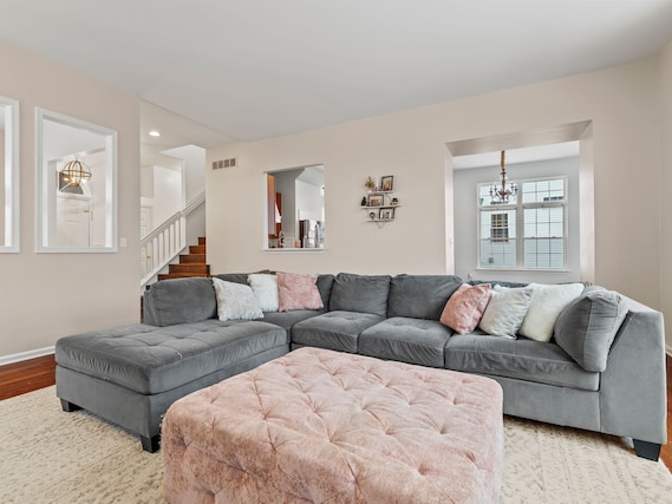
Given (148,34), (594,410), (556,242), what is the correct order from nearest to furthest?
(594,410) < (148,34) < (556,242)

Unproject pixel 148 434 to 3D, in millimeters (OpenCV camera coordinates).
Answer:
(-959, 933, 1768)

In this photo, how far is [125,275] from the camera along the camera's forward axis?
4110 mm

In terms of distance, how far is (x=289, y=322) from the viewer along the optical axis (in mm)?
3088

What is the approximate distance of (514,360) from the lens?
213 cm

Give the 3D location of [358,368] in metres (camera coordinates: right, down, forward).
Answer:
(0.11, 0.60, 1.83)

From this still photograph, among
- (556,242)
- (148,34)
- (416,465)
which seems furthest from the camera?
(556,242)

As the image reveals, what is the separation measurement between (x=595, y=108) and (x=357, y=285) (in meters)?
3.11

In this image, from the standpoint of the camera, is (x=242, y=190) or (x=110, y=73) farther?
(x=242, y=190)

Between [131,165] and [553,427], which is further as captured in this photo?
[131,165]

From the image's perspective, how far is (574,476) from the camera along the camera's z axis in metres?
1.65

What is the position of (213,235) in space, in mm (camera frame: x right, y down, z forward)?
(-2174, -290, 6158)

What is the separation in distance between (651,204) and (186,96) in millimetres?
5151

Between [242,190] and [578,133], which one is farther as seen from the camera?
[242,190]

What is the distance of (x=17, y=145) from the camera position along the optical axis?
10.3 feet

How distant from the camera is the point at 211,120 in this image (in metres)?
4.96

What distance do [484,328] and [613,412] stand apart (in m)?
0.83

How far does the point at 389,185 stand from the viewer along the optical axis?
480 centimetres

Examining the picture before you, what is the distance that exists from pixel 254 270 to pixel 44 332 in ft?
9.52

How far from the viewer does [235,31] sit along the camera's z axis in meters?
3.01

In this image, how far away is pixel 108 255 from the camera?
3.94 m

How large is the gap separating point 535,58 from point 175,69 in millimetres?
3614

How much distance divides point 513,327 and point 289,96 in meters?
3.49
